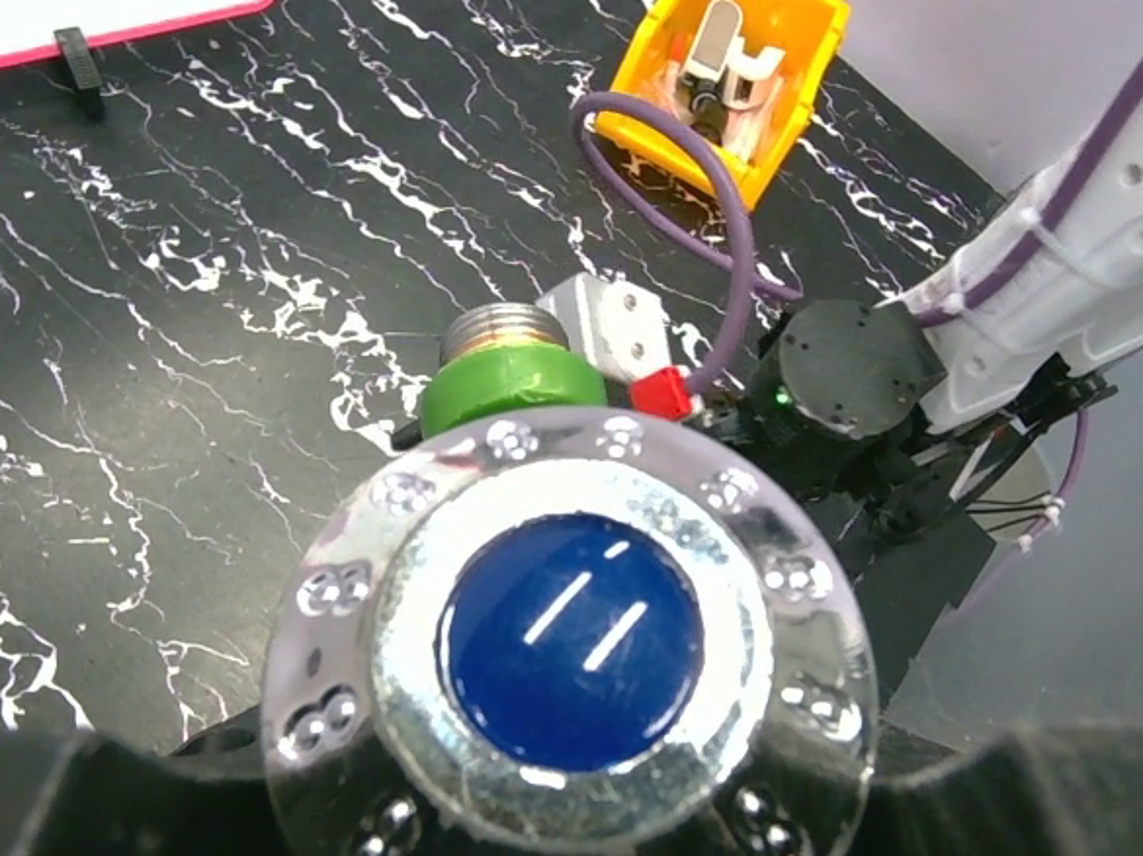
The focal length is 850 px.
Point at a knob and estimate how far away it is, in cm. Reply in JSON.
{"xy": [571, 722], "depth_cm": 6.4}
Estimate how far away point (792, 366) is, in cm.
31.4
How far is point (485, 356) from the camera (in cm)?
11.8
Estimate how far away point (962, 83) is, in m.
0.692
